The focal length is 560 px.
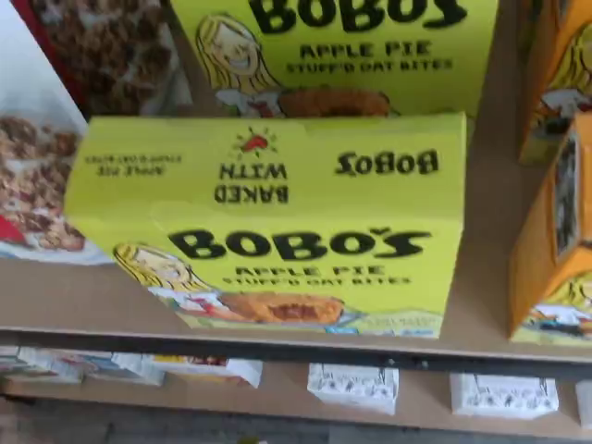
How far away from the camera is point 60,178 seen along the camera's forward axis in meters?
0.311

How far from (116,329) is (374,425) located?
74.8 centimetres

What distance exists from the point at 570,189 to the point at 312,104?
0.548ft

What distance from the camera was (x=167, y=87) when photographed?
0.401 meters

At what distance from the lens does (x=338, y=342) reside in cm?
34.2

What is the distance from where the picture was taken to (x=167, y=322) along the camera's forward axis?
0.365 metres

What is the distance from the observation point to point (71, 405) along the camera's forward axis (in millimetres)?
1131

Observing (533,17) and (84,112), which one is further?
(84,112)

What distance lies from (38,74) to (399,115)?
19.3 cm

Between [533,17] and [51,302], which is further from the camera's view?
[51,302]

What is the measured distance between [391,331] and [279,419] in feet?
2.584

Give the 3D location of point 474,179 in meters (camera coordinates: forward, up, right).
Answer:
(0.368, 0.034, 0.112)

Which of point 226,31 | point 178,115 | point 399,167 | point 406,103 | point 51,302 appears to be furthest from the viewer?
point 178,115

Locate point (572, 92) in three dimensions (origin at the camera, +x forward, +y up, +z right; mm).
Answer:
(298, 74, 142)

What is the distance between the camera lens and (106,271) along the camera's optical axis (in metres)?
0.385

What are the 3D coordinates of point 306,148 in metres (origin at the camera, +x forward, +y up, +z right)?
(0.214, 0.032, 0.001)

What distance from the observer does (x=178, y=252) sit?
23.9 cm

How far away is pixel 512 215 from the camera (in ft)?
1.161

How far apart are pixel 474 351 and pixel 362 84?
166mm

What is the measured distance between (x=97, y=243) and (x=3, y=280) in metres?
0.197

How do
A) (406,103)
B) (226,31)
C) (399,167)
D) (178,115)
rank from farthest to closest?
1. (178,115)
2. (406,103)
3. (226,31)
4. (399,167)

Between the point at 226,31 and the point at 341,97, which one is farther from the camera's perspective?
the point at 341,97

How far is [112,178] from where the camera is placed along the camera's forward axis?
0.224 m
